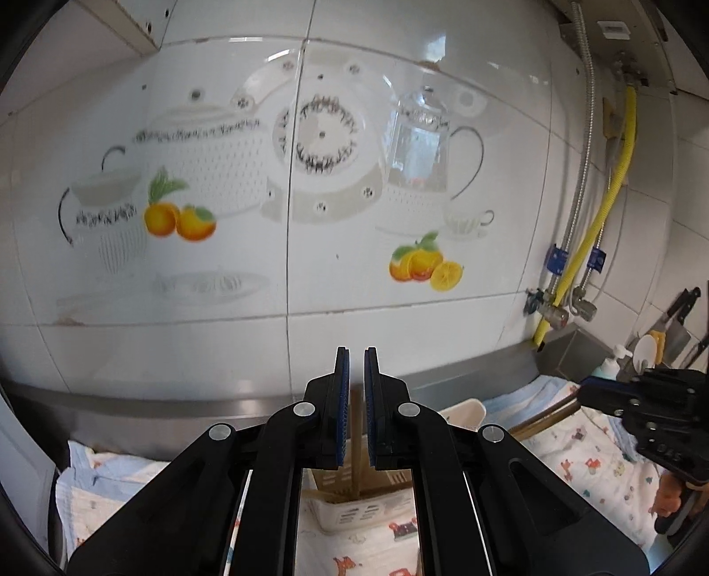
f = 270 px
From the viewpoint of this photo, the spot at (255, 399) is 282 millimeters away.
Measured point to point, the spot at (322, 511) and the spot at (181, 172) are 299 millimeters apart.
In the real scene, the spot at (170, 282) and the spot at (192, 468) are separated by 199 millimeters, point to point.
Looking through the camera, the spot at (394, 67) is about 182 millimeters away.
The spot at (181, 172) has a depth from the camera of 167 millimeters.
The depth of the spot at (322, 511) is 172 millimeters.
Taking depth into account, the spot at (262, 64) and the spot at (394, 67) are 113 millimeters apart.
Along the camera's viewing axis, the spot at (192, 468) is 50 millimeters out.
